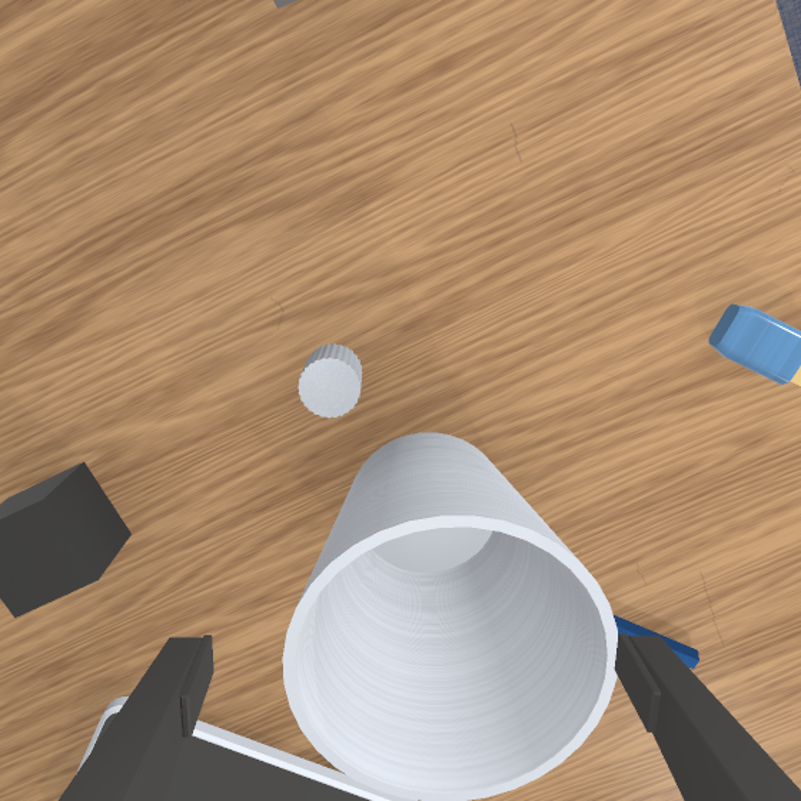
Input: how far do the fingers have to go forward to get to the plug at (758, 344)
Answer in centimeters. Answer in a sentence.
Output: The plug at (758, 344) lies ahead of the gripper tips, along the gripper axis, by 10.4 cm.
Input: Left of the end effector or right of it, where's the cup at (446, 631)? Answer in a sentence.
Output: Horizontally, the cup at (446, 631) is offset from the gripper to the right.
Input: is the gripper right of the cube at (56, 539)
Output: Yes
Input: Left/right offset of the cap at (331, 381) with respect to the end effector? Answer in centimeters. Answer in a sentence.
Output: Lining my fingers up with the cap at (331, 381) takes a sideways move of 2.2 cm left.
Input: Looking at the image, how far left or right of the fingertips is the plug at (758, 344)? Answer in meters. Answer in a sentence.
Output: Taken left-right from the claw, the plug at (758, 344) is located 0.122 m right.
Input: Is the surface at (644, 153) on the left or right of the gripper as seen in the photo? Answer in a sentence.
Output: The lateral correction needed for the surface at (644, 153) is to the right.
